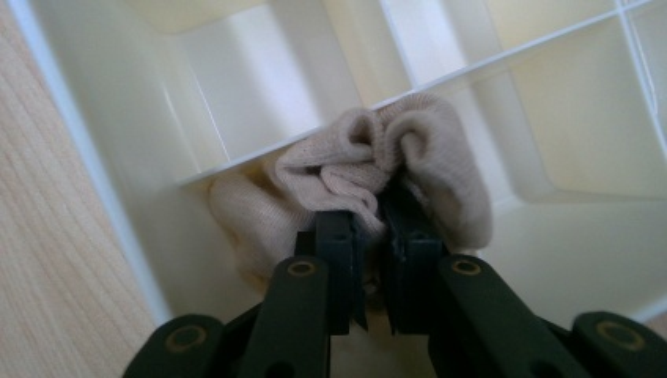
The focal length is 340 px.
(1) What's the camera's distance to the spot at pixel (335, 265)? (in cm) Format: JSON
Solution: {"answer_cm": 7.4}
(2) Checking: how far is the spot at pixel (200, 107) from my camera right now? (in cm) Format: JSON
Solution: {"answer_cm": 12.8}
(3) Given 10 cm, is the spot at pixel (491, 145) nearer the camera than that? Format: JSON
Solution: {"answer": false}
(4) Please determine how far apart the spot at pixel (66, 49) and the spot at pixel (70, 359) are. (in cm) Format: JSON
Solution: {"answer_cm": 11.4}
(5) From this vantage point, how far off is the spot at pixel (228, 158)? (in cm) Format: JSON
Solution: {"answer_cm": 13.0}
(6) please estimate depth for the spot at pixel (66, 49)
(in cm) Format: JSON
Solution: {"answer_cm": 12.2}
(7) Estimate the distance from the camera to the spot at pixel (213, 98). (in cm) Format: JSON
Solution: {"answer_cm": 12.8}
